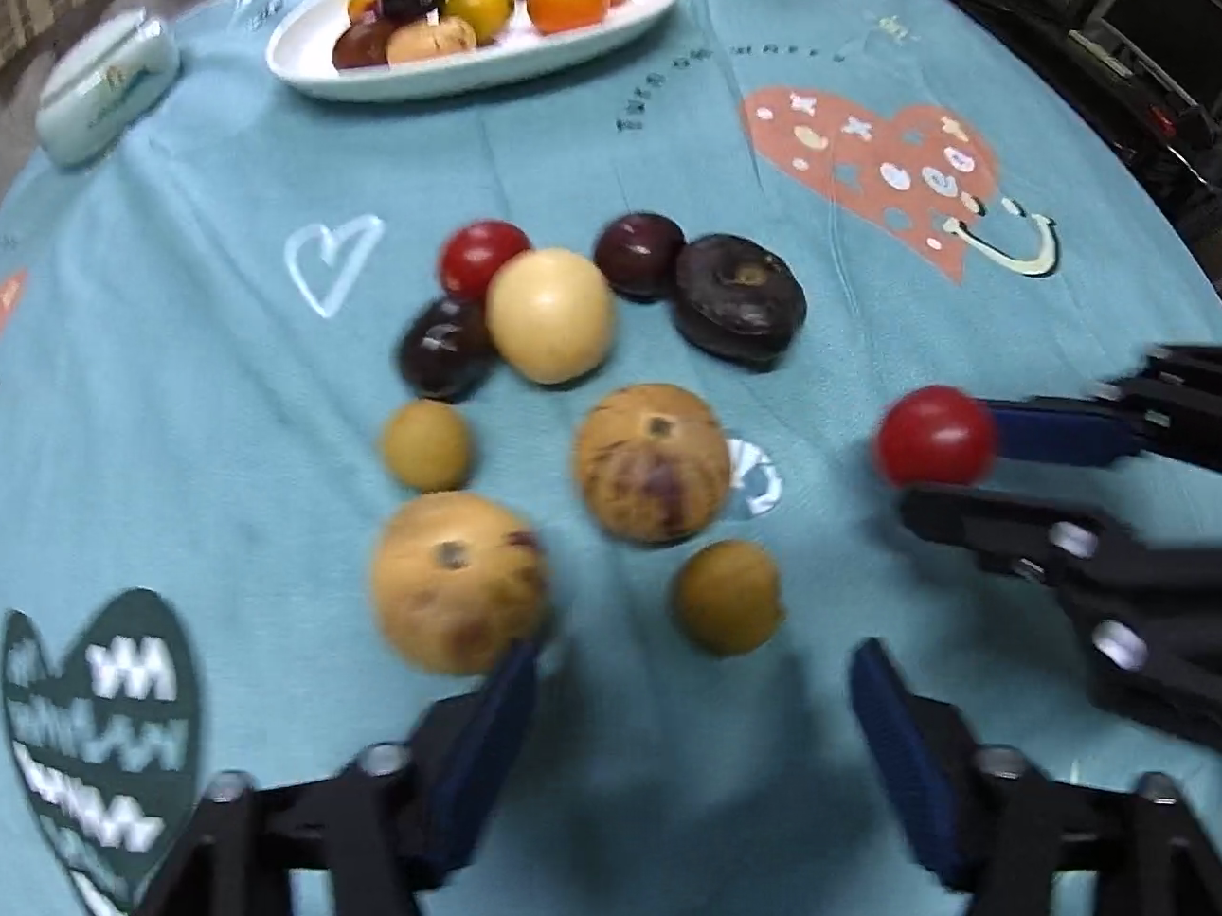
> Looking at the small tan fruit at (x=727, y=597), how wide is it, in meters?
0.027 meters.
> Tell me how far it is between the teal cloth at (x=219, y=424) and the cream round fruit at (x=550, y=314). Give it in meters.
0.125 meters.
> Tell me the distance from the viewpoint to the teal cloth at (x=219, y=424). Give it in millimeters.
149 millimeters.
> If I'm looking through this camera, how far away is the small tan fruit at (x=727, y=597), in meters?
0.139 meters.
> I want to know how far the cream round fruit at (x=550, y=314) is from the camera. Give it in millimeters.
151 millimeters.
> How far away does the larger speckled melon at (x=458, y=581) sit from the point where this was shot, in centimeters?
11.9 centimeters.
